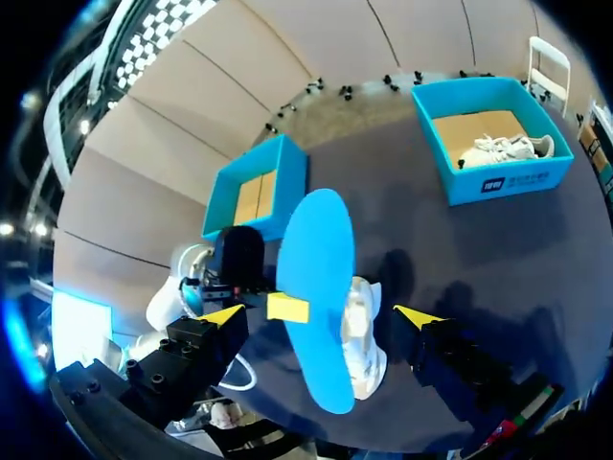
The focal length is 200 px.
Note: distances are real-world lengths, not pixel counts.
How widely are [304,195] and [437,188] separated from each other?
1.293 ft

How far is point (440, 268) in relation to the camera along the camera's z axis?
0.38m

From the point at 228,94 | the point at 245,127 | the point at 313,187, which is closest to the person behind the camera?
the point at 313,187

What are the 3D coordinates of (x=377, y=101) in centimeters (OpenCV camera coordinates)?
(57.6, -134.1, 162.8)

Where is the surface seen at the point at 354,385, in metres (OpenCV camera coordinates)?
(0.071, 0.306, 0.326)

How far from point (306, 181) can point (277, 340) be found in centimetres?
51.1

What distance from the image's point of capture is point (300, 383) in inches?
17.93

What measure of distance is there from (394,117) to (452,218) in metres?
1.52

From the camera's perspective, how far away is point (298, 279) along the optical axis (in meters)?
0.20

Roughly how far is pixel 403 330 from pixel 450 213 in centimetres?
41.7

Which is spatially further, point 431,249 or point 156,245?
point 156,245

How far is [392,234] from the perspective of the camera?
1.518 ft

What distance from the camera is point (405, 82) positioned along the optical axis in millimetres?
1522

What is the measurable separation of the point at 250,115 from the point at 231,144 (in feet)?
1.45

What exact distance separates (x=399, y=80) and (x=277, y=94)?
1.51m

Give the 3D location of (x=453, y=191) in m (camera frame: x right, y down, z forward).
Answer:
(0.273, -0.091, 0.341)

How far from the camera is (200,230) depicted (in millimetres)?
1701

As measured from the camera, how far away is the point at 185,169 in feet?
5.11

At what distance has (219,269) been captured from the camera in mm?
228

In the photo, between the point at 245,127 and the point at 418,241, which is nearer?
the point at 418,241

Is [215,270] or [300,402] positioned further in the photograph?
[300,402]

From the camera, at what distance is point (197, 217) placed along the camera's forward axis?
5.435 feet

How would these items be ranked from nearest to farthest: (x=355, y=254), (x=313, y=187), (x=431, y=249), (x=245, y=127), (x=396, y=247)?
(x=431, y=249) < (x=396, y=247) < (x=355, y=254) < (x=313, y=187) < (x=245, y=127)
